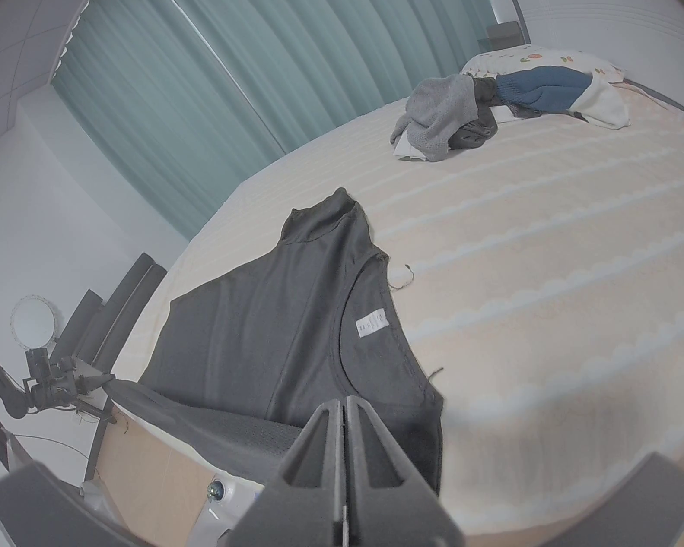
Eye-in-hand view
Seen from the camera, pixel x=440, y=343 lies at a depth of 174 mm.
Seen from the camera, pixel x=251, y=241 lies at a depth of 539 mm.
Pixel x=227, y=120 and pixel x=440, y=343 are 1936 mm apart.
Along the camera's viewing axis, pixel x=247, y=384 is 235 mm out.
